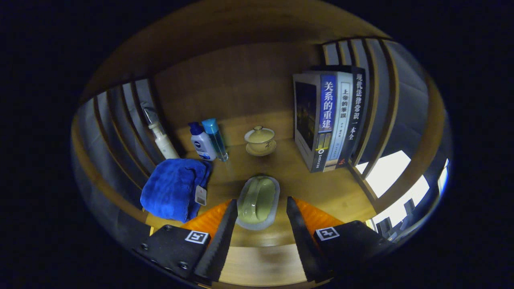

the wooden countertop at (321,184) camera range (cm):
26.7
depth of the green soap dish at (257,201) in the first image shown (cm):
20.0
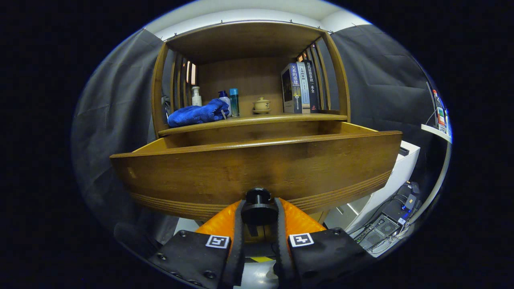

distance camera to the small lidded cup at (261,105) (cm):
55.9
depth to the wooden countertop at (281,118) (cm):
30.6
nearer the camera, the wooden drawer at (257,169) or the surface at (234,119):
wooden drawer at (257,169)
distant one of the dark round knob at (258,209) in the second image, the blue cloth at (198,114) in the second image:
blue cloth
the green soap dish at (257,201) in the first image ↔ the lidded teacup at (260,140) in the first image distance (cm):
19.7
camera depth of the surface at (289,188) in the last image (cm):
14.8
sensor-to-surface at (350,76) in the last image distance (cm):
80.6
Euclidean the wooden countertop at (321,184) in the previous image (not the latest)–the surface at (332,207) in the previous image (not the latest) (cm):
7.1
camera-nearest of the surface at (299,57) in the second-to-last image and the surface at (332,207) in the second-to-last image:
surface at (332,207) in the second-to-last image
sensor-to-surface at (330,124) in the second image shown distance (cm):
37.3
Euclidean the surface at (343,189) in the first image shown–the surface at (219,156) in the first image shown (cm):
35.2
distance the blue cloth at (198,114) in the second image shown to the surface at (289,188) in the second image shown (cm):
32.4
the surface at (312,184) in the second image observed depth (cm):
15.0
